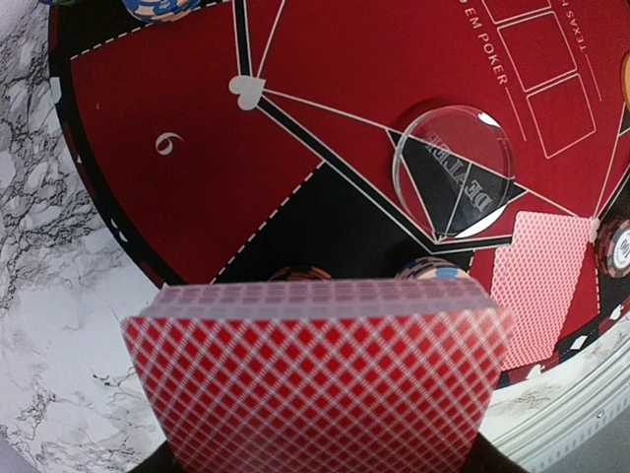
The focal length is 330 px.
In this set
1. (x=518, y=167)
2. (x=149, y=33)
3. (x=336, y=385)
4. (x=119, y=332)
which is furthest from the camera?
(x=119, y=332)

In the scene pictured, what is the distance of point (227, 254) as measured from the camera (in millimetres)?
153

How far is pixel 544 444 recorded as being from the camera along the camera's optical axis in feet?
0.76

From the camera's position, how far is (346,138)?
140 millimetres

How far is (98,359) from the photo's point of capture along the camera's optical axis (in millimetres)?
174

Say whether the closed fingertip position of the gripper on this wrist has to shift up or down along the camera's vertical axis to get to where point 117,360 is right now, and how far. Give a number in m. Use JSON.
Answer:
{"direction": "down", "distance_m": 0.020}

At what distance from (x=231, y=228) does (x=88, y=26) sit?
0.431 feet

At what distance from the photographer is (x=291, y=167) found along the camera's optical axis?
14.2 centimetres

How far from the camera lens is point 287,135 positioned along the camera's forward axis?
138 millimetres

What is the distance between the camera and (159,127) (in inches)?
5.25

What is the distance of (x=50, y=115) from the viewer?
0.13 m

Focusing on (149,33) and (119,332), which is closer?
(149,33)

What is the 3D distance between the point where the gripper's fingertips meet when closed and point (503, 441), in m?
0.23

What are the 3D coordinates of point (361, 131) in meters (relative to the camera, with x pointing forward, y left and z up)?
(0.139, -0.018, 0.049)

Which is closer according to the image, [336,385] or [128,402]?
[336,385]

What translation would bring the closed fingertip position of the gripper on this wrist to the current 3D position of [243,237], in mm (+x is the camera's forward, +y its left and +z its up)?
(58, 37, 56)

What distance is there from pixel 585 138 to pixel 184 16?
218mm

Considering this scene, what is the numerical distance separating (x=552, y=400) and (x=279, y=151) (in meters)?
0.28

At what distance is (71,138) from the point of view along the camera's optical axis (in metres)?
0.13

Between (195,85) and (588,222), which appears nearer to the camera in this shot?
(195,85)

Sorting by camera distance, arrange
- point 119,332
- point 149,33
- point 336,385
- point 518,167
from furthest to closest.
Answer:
point 119,332
point 518,167
point 149,33
point 336,385

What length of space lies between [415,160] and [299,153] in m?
0.05

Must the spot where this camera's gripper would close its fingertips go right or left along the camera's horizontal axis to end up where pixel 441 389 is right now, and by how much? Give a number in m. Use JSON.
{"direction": "right", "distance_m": 0.019}

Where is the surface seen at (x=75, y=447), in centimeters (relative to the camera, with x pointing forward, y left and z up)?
(20.6, 22.5, -18.7)

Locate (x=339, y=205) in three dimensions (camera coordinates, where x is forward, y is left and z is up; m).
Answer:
(0.149, -0.008, 0.017)

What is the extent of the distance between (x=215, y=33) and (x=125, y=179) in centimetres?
8.0

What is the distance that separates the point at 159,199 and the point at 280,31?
0.09 meters
